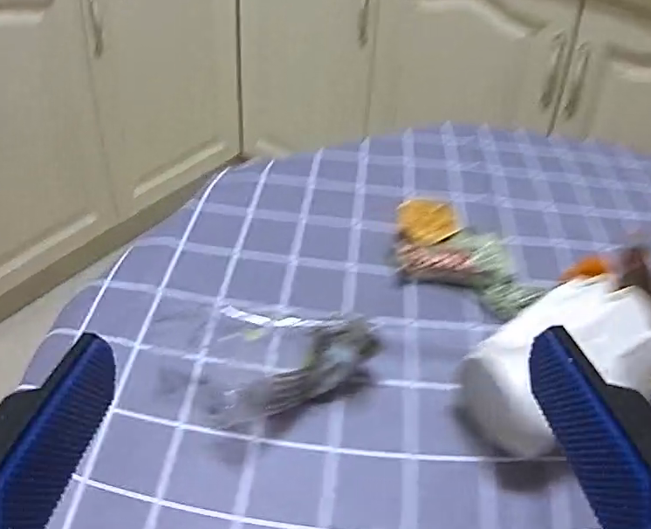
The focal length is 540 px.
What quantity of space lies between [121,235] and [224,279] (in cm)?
108.8

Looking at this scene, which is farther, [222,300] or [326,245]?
[326,245]

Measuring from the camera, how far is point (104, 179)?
45.49 inches

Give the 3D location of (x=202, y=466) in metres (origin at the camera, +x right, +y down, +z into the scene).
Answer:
(-0.051, 0.087, 0.215)

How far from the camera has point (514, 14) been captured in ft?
2.71

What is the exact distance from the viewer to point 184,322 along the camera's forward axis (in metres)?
0.27

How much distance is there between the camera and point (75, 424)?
0.09 meters

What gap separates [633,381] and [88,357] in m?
0.21

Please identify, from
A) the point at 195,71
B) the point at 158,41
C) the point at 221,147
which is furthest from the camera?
the point at 221,147

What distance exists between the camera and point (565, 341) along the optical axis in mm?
106

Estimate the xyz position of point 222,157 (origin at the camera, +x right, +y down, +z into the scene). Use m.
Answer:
(-0.287, -0.293, 1.452)

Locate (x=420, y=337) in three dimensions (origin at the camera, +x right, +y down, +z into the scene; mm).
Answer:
(48, 38, 273)

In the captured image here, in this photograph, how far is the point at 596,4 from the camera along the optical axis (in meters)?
0.72

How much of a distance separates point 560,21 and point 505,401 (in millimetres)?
810

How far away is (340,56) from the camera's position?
1108 mm

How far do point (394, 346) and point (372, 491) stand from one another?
0.263 ft

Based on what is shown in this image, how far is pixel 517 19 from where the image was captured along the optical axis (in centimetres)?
82.9

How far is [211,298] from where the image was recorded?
0.28 meters

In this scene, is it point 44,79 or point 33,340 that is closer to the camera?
point 44,79

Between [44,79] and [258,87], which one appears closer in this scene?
[44,79]

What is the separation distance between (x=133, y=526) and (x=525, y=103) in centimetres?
93.4

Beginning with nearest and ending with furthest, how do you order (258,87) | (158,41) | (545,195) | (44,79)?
(545,195) < (44,79) < (158,41) < (258,87)

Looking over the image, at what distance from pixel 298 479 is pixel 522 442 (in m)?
0.09
